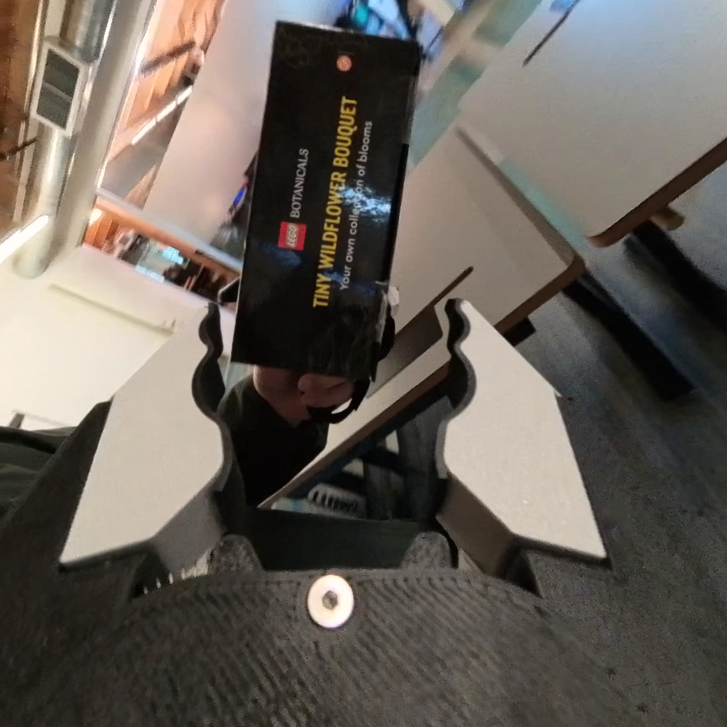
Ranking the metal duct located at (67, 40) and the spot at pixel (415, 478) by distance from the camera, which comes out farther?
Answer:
The farther one is the metal duct located at (67, 40).
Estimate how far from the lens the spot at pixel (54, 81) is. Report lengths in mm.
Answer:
Roughly 2865 mm.
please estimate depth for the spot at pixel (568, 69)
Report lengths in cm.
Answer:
Maybe 73.4 cm.
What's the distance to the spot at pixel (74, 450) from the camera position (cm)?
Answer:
7.4 cm.
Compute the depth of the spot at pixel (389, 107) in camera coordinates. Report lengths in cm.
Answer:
13.8 cm, roughly.
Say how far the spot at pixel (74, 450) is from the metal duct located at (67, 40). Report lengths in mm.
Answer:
They're about 4465 mm apart.
